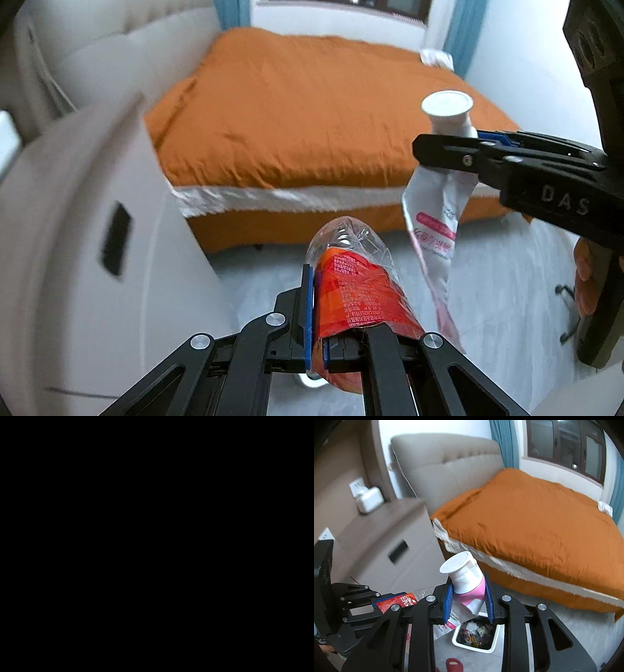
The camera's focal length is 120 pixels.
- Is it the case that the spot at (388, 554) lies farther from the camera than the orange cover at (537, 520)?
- no
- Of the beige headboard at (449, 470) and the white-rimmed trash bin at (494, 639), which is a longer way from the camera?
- the beige headboard
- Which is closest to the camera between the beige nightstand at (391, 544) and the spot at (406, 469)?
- the beige nightstand at (391, 544)
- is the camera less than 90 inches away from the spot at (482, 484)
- yes
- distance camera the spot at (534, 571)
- 20.8 inches
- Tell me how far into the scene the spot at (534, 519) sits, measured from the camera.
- 25.8 inches
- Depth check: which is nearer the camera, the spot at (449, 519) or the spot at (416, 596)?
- the spot at (416, 596)
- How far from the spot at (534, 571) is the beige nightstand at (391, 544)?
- 24.5 inches
